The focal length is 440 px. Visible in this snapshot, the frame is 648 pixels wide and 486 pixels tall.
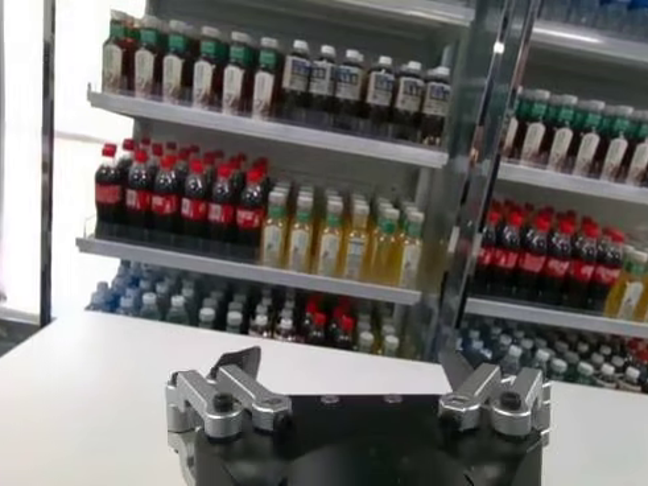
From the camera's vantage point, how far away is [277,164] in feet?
4.453

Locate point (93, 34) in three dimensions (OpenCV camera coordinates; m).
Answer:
(-0.788, -0.709, 1.484)

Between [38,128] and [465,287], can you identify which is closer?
[465,287]

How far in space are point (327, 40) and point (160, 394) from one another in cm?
111.2

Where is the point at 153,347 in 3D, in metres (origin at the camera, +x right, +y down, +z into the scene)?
(-0.214, 0.132, 0.546)

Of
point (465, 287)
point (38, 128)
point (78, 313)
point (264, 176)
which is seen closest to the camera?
point (78, 313)

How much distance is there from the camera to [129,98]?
102.2 centimetres

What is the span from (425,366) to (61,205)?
159.1 cm

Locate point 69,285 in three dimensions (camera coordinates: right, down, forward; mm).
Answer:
(-994, 167, 1694)

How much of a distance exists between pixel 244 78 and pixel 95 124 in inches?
30.78

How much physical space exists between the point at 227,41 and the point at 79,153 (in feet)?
2.861

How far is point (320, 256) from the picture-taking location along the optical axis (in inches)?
44.03

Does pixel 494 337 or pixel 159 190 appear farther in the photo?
pixel 494 337

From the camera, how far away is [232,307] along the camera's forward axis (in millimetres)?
1211

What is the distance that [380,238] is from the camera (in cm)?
112.3

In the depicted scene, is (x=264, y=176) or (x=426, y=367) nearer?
(x=426, y=367)

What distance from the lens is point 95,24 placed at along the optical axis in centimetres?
147.4

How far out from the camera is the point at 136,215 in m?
1.084

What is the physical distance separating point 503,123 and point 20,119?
1.682 metres

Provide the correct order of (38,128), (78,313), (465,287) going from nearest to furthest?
1. (78,313)
2. (465,287)
3. (38,128)

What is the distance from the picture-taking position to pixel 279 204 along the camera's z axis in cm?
109.1

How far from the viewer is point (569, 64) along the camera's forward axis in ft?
3.951

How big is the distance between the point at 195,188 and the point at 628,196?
43.38 inches
